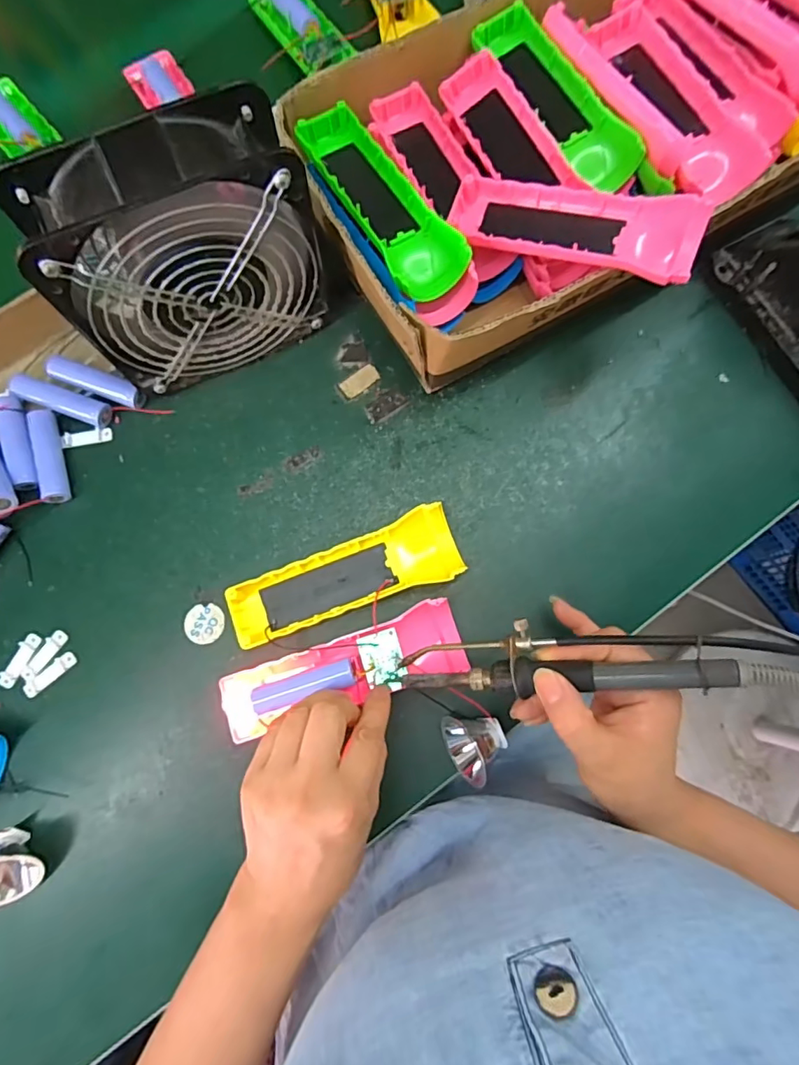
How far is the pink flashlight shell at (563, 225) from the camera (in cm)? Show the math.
Edge pixels: (447, 218), (702, 240)
Physical size ≈ 16.3 cm
Apparent size = √((702 - 447)² + (240 - 218)²) = 256 px
Focal length ≈ 520 px
Depth = focal length × physical size / apparent size = 520 × 16.3 / 256 = 33.1 cm
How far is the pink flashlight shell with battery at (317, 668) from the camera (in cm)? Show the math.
Edge pixels: (221, 711), (459, 633)
Physical size ≈ 16.0 cm
Apparent size = √((459 - 221)² + (711 - 633)²) = 250 px
Depth = focal length × physical size / apparent size = 520 × 16.0 / 250 = 33.3 cm
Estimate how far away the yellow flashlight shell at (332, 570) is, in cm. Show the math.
Edge pixels: (232, 624), (453, 537)
Physical size ≈ 16.0 cm
Apparent size = √((453 - 232)² + (624 - 537)²) = 238 px
Depth = focal length × physical size / apparent size = 520 × 16.0 / 238 = 35.0 cm
